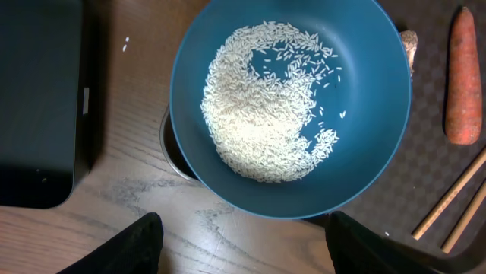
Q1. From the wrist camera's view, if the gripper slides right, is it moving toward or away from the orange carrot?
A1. Toward

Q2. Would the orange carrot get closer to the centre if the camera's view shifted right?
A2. Yes

